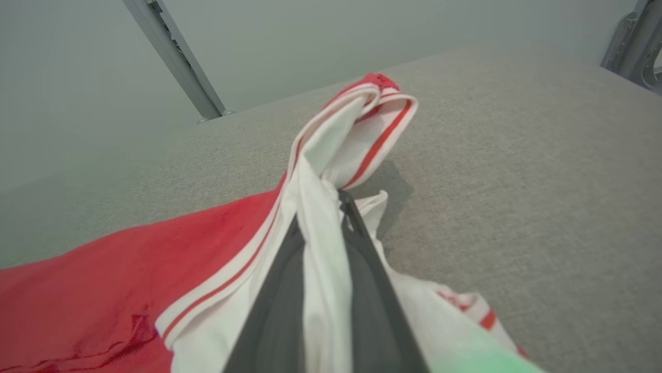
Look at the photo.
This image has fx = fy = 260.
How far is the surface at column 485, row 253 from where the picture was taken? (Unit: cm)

13.2 cm.

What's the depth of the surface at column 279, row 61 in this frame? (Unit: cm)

I'd say 54.8 cm.

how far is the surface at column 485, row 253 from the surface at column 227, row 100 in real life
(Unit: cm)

Straight line: 61.8 cm.

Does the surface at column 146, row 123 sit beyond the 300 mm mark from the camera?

yes

